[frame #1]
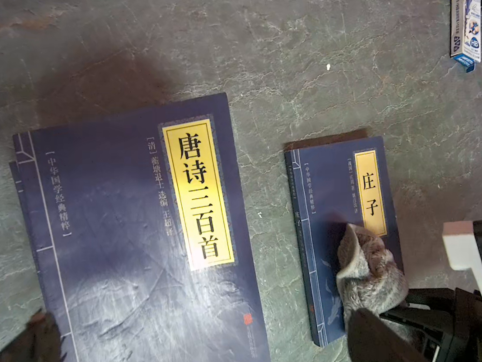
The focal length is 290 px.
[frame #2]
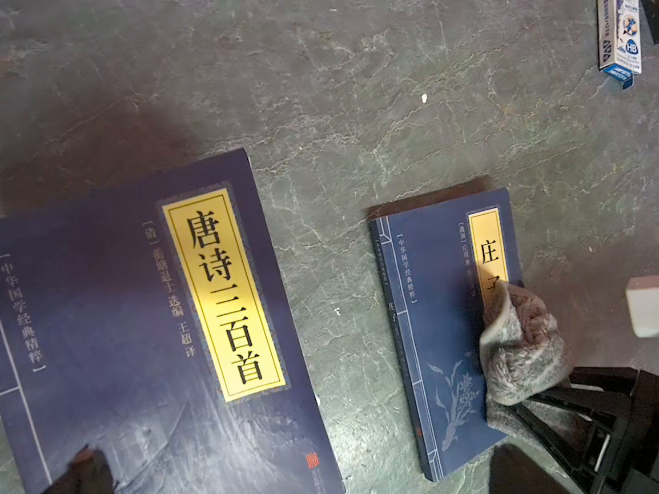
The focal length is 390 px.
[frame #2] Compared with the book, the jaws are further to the right in the image.
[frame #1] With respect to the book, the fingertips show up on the right side of the frame.
